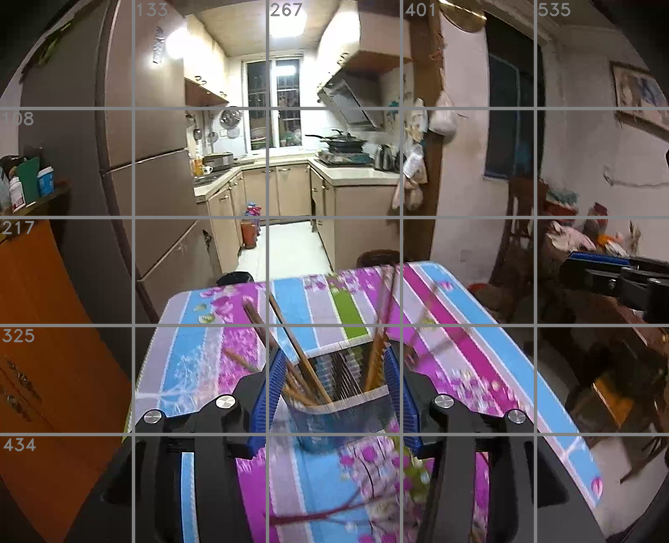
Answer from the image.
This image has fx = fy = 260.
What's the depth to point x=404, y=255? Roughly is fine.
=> 1894 millimeters.
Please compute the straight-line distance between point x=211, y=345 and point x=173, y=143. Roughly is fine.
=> Estimated: 849 millimeters.
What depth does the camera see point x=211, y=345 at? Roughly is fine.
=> Depth: 471 millimeters.
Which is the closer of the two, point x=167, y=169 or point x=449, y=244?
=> I'd say point x=167, y=169.
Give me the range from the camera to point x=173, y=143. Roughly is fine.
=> It's about 767 millimeters away.
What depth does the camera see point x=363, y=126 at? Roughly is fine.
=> Estimated at 2114 millimeters.
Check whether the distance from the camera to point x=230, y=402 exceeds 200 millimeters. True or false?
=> false
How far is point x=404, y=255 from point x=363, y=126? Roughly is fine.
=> approx 1333 millimeters
